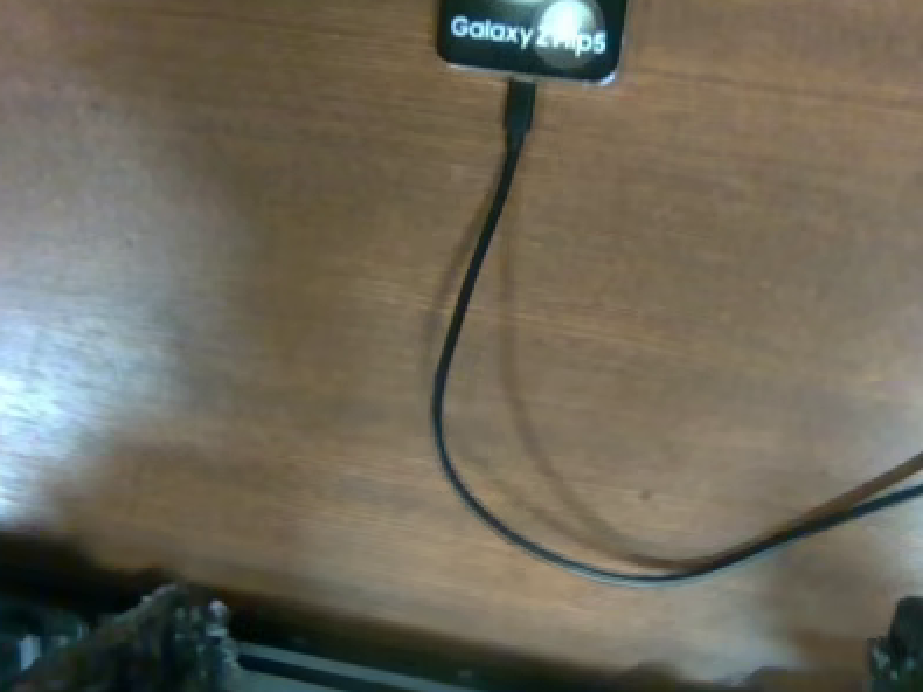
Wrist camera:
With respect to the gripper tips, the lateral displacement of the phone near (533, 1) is 0.4 in left.
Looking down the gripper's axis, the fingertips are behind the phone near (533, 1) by 9.6 in.
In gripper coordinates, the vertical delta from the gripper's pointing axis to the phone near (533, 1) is 2.9 in up.
